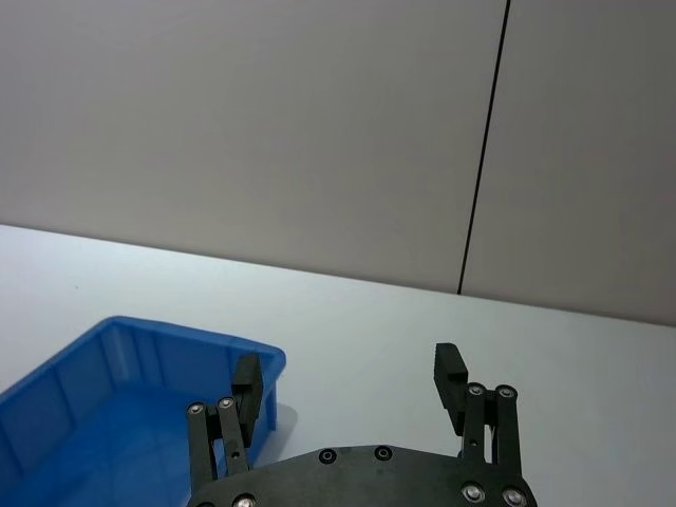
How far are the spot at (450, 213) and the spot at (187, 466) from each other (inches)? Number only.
15.5
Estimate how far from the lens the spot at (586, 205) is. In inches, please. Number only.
18.7
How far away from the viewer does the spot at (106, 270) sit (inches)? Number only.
23.4
